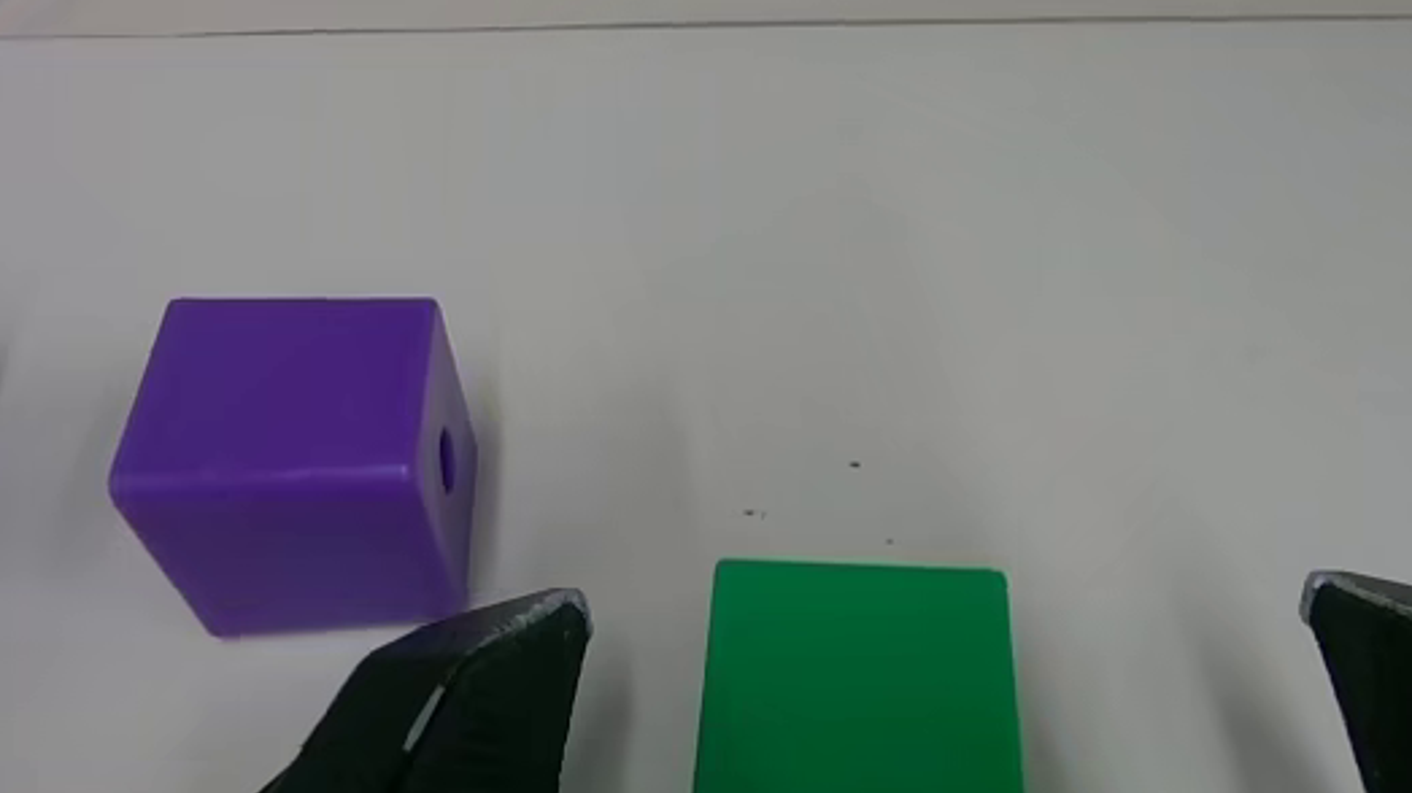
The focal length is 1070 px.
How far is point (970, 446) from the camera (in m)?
0.166
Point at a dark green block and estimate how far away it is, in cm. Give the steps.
Position in the image: (862, 737)
Opposite edges: (697, 743), (1020, 755)
Size in the image = sqrt((1020 - 697)^2 + (755 - 743)^2) = 323 px
Real size: about 3.0 cm
Depth = focal length * real size / size in the image = 1070 * 3.0 / 323 = 9.9 cm
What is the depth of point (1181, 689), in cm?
14.3
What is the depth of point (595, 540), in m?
0.147
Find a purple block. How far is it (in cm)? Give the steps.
Position in the image: (292, 465)
Opposite edges: (112, 467), (476, 467)
Size in the image = 476 - 112 = 364 px
Real size: about 4.1 cm
Depth = focal length * real size / size in the image = 1070 * 4.1 / 364 = 12.1 cm
